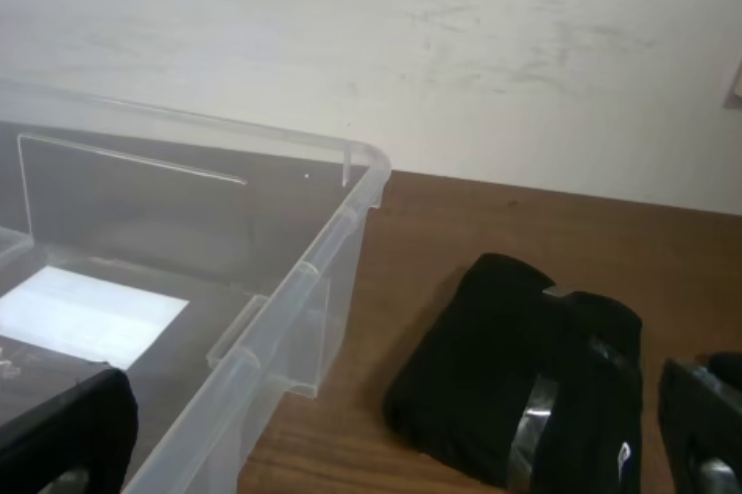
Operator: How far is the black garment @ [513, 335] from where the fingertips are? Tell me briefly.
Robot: Around 22.7 centimetres, I'd say.
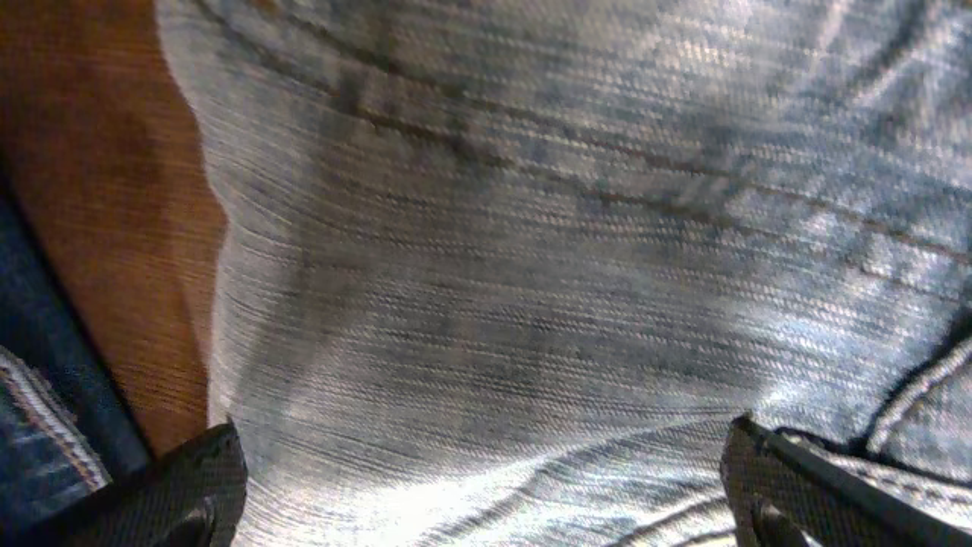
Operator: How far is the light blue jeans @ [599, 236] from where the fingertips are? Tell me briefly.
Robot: Around 5.5 centimetres, I'd say.
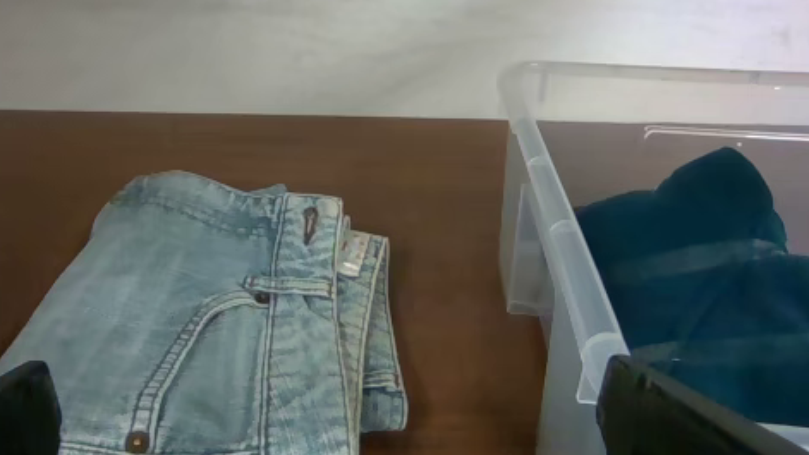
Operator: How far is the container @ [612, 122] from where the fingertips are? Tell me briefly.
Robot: Around 33.0 centimetres, I'd say.
